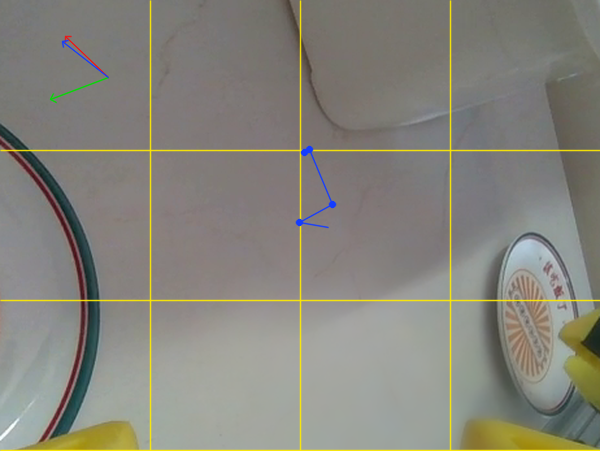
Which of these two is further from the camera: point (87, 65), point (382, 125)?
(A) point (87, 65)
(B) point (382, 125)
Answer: (B)
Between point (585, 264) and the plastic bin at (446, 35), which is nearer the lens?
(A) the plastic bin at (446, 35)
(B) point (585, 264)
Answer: (A)
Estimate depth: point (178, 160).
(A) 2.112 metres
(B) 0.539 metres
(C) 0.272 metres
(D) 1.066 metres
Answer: (C)
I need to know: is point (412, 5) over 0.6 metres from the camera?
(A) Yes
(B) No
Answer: (B)
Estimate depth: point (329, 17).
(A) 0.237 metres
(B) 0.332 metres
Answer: (B)
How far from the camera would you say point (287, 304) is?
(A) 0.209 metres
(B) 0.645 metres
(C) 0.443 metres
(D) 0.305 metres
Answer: (D)
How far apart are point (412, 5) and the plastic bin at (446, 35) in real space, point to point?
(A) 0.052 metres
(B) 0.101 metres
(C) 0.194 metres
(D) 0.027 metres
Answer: (D)
